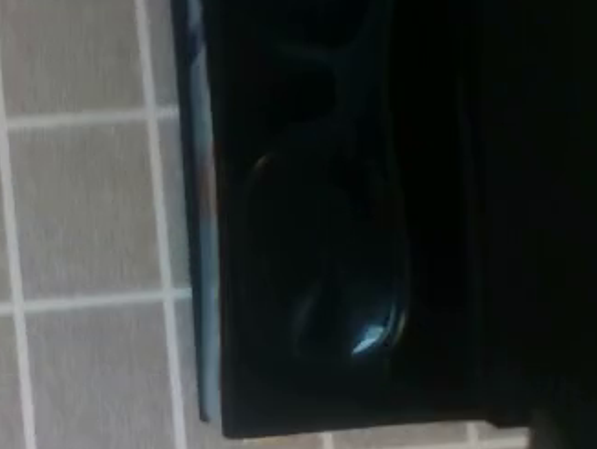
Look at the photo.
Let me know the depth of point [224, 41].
About 10.3 inches.

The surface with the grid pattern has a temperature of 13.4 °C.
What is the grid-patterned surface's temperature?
13.4 °C

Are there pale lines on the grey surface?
Yes, pale lines form a grid on the grey surface.

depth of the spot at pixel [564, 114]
About 10.7 inches.

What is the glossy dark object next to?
The glossy dark object is next to a surface with a grid of pale lines.

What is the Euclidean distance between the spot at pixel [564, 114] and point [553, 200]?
About 0.8 inches.

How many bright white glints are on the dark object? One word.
One

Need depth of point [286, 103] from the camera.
About 10.4 inches.

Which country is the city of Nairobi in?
Nairobi is in Kenya.

